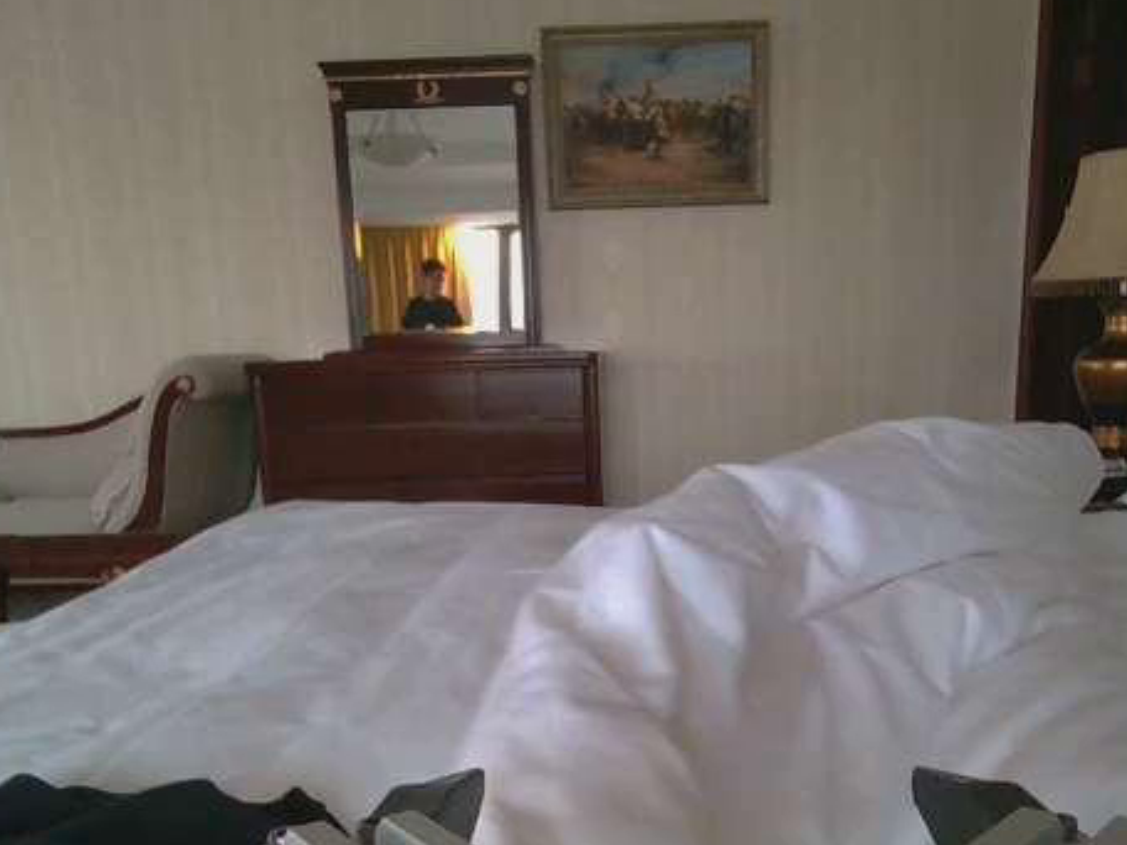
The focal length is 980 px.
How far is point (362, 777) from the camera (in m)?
0.700
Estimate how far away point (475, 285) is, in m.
3.511
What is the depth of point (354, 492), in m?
3.247
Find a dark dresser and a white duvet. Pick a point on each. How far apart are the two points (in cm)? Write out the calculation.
Dark dresser: pixel (431, 418), depth ~ 319.9 cm
White duvet: pixel (717, 688), depth ~ 38.5 cm
Offset in the image plane ~ 90.6 cm
Depth offset = 319.9 - 38.5 = 281.4 cm
Distance = sqrt(offset in the image plane**2 + depth offset**2) = sqrt(90.6**2 + 281.4**2) = 295.6 cm
